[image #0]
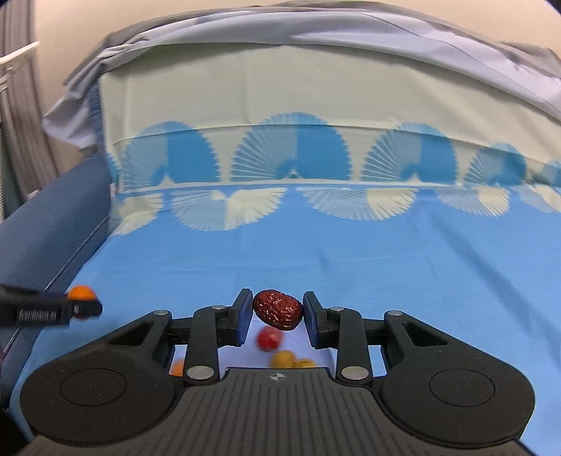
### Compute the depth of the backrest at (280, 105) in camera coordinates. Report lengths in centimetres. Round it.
53

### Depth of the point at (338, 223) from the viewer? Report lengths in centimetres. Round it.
49

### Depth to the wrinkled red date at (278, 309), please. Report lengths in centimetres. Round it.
13

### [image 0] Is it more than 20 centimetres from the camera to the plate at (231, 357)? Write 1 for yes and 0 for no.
1

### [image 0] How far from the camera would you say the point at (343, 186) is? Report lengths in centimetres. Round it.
59

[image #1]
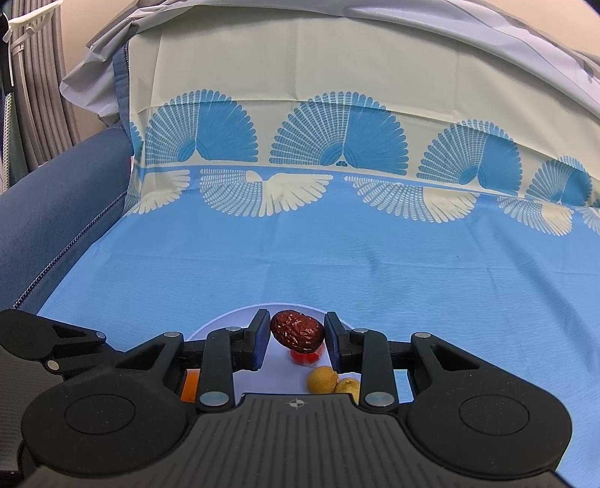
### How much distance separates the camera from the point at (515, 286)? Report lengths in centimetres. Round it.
31

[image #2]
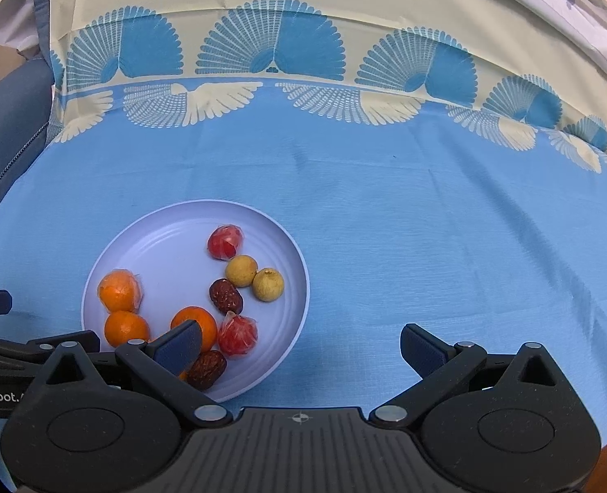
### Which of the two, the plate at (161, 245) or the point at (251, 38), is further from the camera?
point at (251, 38)

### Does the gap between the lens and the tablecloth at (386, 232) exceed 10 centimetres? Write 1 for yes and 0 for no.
1

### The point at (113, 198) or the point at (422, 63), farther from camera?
point at (422, 63)

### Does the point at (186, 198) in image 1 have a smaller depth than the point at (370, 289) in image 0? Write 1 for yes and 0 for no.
0

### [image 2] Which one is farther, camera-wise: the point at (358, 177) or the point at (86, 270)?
point at (358, 177)

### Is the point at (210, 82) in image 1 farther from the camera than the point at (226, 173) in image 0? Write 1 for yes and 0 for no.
0

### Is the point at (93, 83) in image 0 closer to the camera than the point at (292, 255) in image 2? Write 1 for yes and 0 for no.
0

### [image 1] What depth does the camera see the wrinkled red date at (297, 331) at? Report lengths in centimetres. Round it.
13

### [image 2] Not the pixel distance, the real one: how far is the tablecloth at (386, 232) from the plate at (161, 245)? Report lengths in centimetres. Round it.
23

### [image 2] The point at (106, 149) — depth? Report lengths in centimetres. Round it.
40

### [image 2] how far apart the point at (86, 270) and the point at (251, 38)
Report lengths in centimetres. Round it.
47

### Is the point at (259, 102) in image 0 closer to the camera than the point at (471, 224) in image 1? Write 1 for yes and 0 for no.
0

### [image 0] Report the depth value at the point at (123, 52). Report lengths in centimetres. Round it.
45

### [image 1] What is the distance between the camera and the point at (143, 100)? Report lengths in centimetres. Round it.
51

